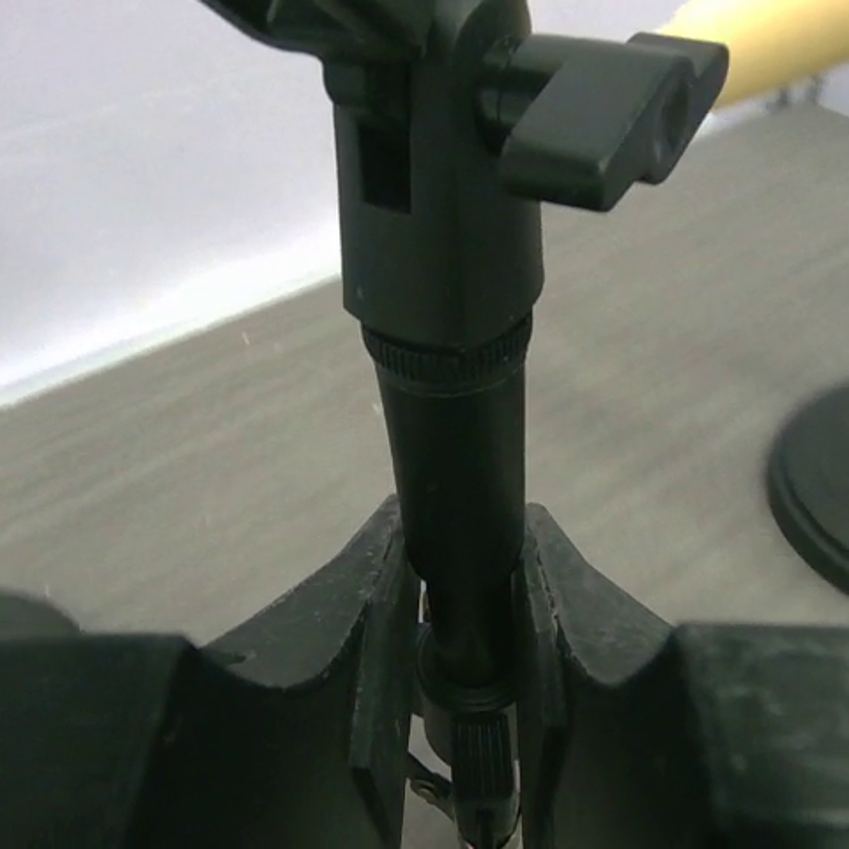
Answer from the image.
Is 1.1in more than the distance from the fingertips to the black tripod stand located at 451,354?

No.

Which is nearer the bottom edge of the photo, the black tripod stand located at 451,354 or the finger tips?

The finger tips.

